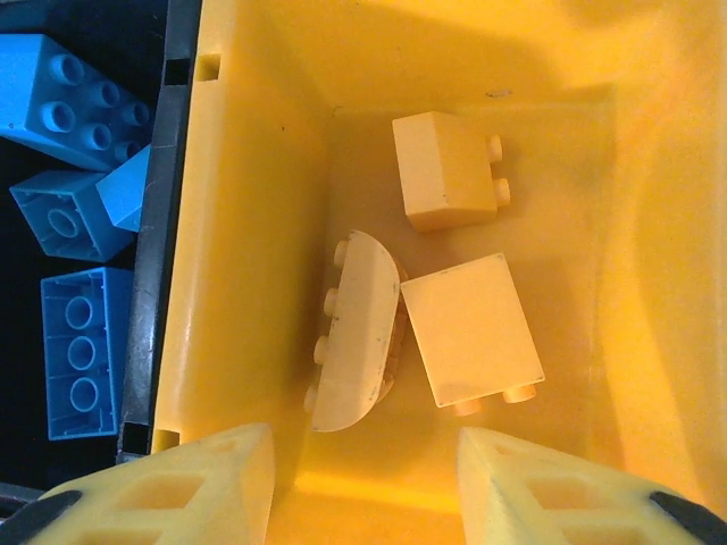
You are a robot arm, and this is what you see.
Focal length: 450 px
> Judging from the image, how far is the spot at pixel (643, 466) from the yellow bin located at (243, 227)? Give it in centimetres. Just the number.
11.7
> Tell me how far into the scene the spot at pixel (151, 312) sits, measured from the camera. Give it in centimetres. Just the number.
10.5
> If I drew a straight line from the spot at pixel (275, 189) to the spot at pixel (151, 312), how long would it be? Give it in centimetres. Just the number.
4.8
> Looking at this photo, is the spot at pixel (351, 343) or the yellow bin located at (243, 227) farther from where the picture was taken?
spot at pixel (351, 343)
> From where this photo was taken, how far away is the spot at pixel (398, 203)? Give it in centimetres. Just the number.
16.9
